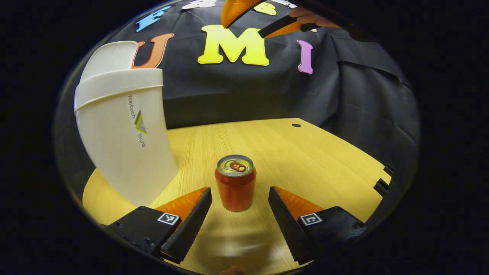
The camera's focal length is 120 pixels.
**Question:** Which has the larger distance to the camera, the tabletop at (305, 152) or the pop can?
**Answer:** tabletop

**Question:** Tell me how wide the pop can is. [centimeters] Roughly is fine. Digits only.
**Answer:** 5

